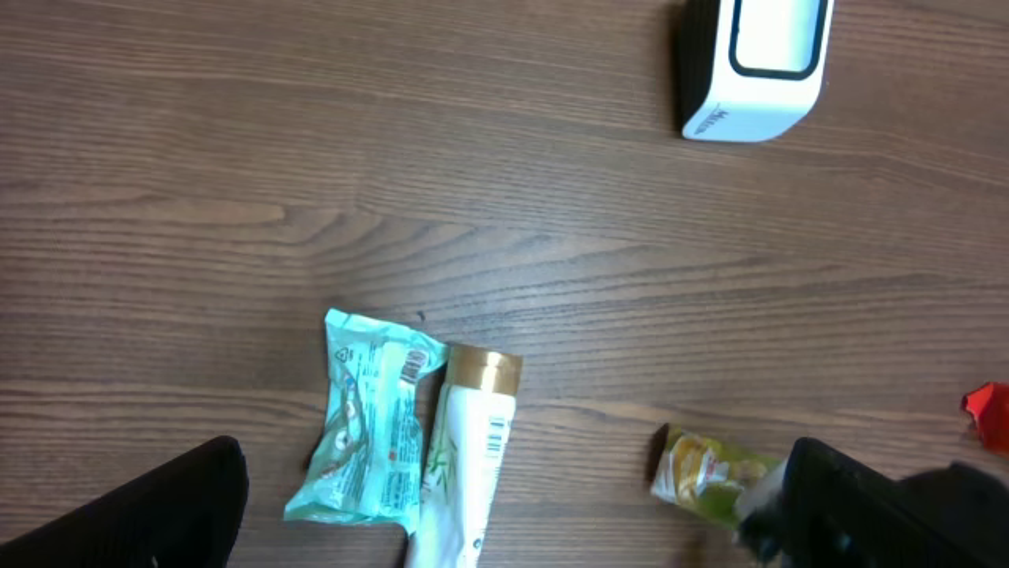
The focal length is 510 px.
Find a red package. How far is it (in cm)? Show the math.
Location: (986, 403)
Opposite edges: (985, 385), (985, 445)
Span in the image = 445 − 385 = 60 px
Physical span ≈ 5.1 cm
Distance from the camera = focal length × physical span ÷ span in the image = 510 × 5.1 ÷ 60 = 43.4 cm
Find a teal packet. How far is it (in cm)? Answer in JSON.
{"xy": [358, 489], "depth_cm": 8.2}
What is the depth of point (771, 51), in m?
0.35
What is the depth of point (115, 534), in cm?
6.2
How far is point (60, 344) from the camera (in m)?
0.31
